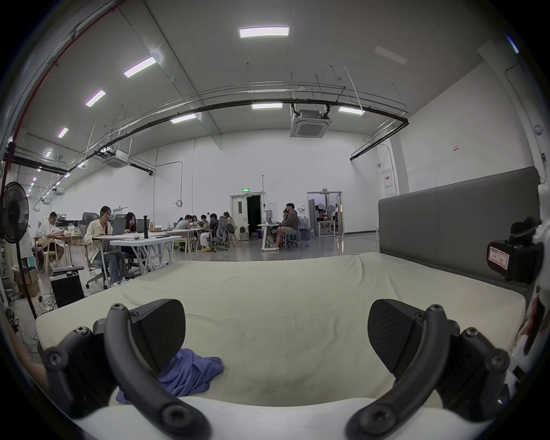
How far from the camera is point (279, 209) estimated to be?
725.3 cm

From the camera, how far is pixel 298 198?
727.4cm

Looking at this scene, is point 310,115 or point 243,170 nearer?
point 310,115

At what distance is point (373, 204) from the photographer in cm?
723.4

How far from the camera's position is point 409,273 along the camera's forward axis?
0.716m

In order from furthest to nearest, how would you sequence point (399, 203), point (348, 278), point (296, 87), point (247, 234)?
point (247, 234)
point (296, 87)
point (399, 203)
point (348, 278)

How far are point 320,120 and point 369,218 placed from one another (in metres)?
5.659

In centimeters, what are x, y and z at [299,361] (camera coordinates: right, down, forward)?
(6.0, 35.0, 30.2)

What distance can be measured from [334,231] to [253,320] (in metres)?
7.335

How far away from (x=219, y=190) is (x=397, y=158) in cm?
868.8

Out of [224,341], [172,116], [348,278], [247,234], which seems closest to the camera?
[224,341]

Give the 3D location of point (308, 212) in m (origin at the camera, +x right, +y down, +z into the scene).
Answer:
(1.501, -0.352, 7.247)

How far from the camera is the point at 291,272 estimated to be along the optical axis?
1.061 m

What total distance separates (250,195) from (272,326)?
699.2cm

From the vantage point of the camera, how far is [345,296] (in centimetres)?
62.6

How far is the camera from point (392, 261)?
0.991m

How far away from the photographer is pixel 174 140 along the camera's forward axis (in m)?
6.865

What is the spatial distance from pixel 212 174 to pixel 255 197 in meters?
2.374

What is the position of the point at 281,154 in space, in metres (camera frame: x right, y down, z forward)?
(0.287, -3.106, 7.282)

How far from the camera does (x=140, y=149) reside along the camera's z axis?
22.124ft

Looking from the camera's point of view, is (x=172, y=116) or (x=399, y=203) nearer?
(x=399, y=203)

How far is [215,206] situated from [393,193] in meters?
8.486

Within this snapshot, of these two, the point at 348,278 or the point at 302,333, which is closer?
the point at 302,333
